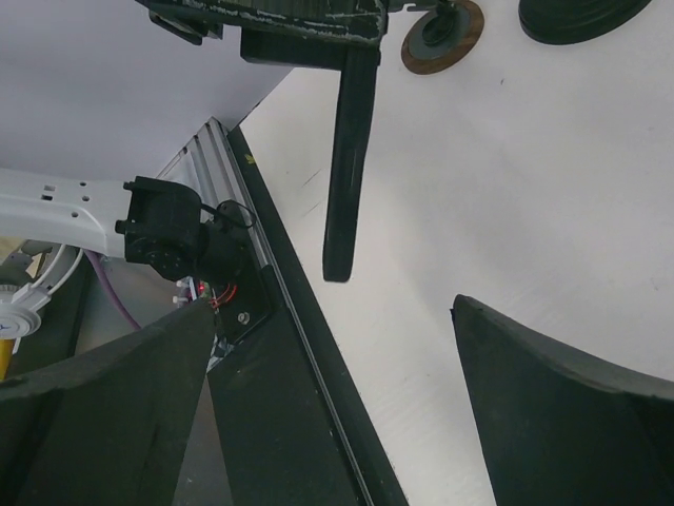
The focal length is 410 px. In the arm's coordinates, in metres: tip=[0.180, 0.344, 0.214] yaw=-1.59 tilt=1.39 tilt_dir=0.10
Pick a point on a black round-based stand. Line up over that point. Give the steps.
Black round-based stand: at (553, 21)
Going straight down, the gripper lands at: (494, 385)
Offset right in the image: about 0.111 m
Offset up in the image: about 0.301 m
Image right, in the arm's axes = (cos(yaw), sin(yaw)) = (cos(-1.59), sin(-1.59)) = (-0.019, -1.000)
Image up, in the arm's axes = (-sin(yaw), cos(yaw)) = (1.000, -0.019)
Move = offset right * image right + offset up * image up = 0.111 * (-0.019, -1.000) + 0.301 * (1.000, -0.019) = (0.299, -0.117) m
Target = tip + move = (0.180, 0.344) + (0.299, -0.117) = (0.479, 0.227) m
Length of the move = sqrt(0.299^2 + (-0.117)^2) = 0.321 m
Lined up to begin with (within 0.02 m)? 0.321 >= 0.02, so no
